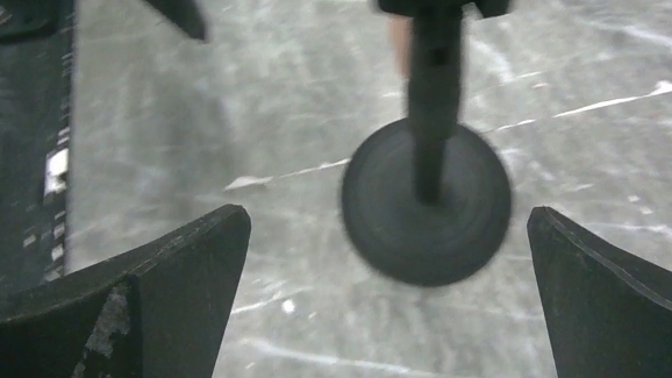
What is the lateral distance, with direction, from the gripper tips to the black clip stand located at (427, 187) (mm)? right by 18
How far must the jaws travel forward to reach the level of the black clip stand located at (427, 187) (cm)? 9.2
